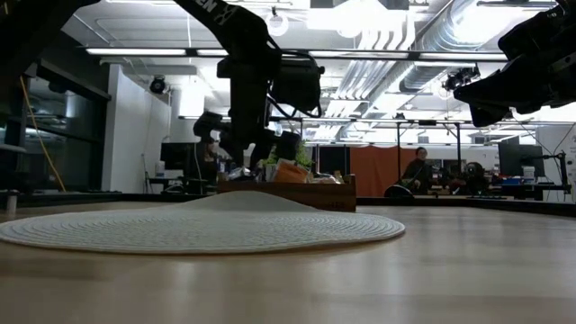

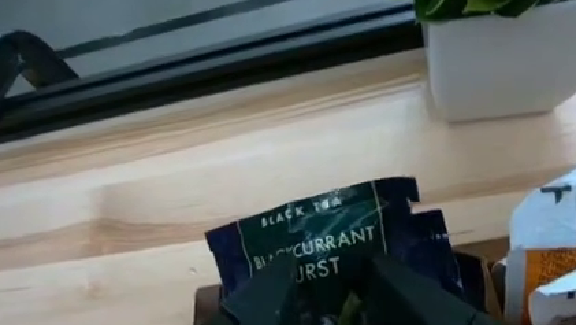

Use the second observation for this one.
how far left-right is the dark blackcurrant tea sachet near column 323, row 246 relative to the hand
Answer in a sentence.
The arm's lateral step to align the jaws with the dark blackcurrant tea sachet near column 323, row 246 is 4mm to the left.
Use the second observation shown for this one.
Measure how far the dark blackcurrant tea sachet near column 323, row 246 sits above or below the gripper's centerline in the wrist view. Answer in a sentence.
To line the gripper up with the dark blackcurrant tea sachet near column 323, row 246 in its own frame, it must move 10mm up.
